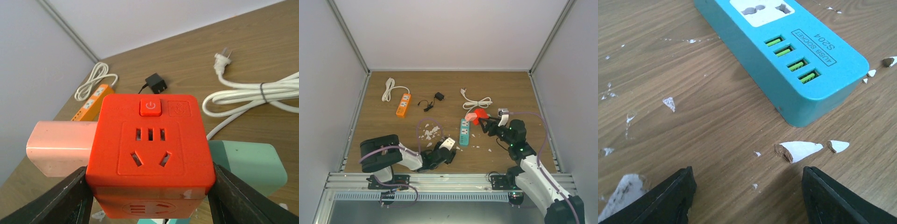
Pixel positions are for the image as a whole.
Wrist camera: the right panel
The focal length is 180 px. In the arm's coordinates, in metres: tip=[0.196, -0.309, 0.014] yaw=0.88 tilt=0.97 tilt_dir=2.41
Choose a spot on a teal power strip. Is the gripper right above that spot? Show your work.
Teal power strip: at (785, 51)
Where the gripper would land: (747, 181)
Gap right in the picture ≈ 0.021 m
Gap up in the picture ≈ 0.067 m
Picture right, in the arm's axes = (cos(yaw), sin(yaw)) = (cos(0.88), sin(0.88)) = (0.637, 0.771)
Picture up, in the arm's axes = (-sin(yaw), cos(yaw)) = (-0.771, 0.637)
Move = gap right × picture right + gap up × picture up = 0.021 × (0.637, 0.771) + 0.067 × (-0.771, 0.637) = (-0.038, 0.059) m
Target = tip + move = (0.196, -0.309) + (-0.038, 0.059) = (0.158, -0.250) m
Distance to move = √((-0.038)² + 0.059²) = 0.070 m
Lined up (within 0.02 m)? 0.070 ≥ 0.02, so no
